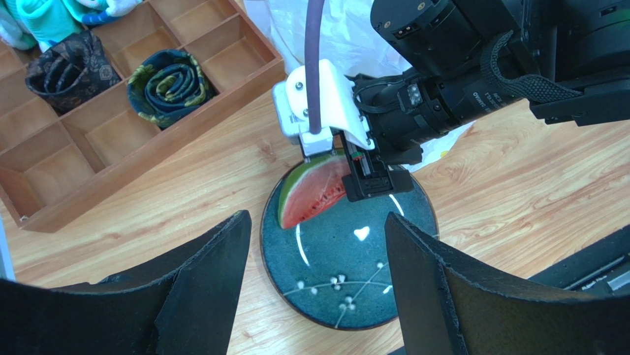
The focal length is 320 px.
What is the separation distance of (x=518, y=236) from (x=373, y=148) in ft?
0.943

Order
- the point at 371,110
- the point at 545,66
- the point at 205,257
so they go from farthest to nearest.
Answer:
the point at 371,110
the point at 545,66
the point at 205,257

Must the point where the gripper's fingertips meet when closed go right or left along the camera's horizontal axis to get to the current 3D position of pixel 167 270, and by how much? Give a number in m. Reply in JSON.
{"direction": "left", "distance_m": 0.038}

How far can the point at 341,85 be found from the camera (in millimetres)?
241

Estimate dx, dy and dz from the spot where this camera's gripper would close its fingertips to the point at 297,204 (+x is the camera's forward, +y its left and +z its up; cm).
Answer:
(19.7, 2.3, -0.7)

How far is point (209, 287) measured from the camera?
9.5cm

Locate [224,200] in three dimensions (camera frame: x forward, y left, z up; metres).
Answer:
(0.402, 0.120, -0.026)

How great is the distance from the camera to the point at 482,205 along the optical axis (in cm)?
42.3

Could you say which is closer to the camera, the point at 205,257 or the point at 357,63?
the point at 205,257

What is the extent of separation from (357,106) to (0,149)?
0.441m

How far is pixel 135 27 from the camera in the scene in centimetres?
42.6

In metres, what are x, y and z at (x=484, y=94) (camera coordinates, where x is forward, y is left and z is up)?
(0.209, -0.109, 0.056)

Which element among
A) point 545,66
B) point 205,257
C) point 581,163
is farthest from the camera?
point 581,163

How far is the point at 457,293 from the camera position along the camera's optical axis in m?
0.073

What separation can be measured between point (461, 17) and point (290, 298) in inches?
12.06

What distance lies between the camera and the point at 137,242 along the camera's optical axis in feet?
1.255

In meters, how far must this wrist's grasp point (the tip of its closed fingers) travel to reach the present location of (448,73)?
0.134

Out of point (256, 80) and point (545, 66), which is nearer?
point (545, 66)

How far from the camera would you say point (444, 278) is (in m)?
0.080

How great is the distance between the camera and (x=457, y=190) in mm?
426

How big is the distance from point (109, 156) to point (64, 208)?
0.263 feet

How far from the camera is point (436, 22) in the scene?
169 millimetres

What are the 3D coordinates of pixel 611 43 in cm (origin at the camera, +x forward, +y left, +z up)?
(15.7, -14.5, 6.8)

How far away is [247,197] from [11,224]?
281 millimetres

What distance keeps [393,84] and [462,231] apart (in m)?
0.246

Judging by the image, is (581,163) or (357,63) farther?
(581,163)

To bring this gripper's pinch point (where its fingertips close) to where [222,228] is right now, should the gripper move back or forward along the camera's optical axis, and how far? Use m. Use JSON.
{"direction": "back", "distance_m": 0.030}
